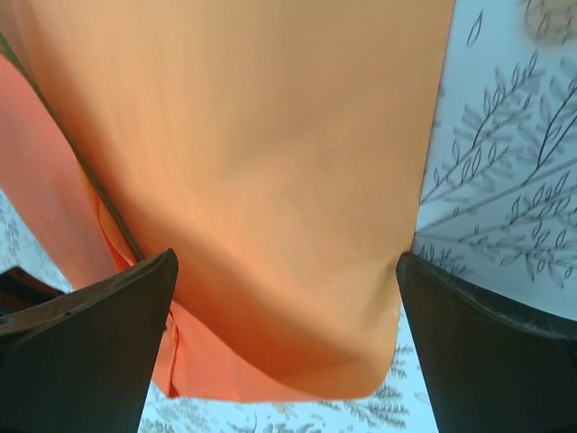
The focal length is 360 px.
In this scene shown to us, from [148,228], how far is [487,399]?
235 millimetres

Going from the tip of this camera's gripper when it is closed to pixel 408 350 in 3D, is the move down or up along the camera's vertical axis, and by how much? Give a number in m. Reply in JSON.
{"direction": "down", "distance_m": 0.044}

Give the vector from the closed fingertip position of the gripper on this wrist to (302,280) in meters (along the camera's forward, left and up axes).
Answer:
(0.039, -0.008, -0.015)

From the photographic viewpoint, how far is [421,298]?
12.4 cm

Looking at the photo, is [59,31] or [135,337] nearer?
[135,337]

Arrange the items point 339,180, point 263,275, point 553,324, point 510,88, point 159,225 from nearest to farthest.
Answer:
point 553,324 → point 510,88 → point 339,180 → point 263,275 → point 159,225

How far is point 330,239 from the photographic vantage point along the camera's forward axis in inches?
6.63

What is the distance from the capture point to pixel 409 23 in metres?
0.117

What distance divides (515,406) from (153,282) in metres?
0.109

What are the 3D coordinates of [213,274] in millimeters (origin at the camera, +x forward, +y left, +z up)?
(230, 50, -39)

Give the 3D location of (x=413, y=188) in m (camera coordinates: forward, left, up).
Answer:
(0.137, -0.048, 0.010)

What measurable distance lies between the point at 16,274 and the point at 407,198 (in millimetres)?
286

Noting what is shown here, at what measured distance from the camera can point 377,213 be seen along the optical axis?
0.149m

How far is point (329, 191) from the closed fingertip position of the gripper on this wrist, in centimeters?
3.7

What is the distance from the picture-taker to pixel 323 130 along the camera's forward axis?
0.492 ft

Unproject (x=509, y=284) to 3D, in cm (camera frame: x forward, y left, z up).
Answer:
(12.9, -8.0, -2.5)

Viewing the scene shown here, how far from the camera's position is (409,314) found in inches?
5.37

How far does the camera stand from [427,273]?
119 mm

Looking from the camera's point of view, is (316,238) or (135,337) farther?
(316,238)

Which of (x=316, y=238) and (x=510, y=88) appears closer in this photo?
(x=510, y=88)

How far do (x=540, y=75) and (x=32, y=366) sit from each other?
0.479 ft

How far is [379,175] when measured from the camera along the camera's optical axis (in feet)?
0.469

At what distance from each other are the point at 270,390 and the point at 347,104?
0.611 feet

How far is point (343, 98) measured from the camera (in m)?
0.140

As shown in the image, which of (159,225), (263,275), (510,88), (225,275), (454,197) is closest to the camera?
(510,88)

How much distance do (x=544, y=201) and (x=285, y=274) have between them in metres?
0.122

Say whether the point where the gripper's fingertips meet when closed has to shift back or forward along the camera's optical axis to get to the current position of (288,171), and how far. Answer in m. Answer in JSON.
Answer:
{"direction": "forward", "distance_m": 0.019}
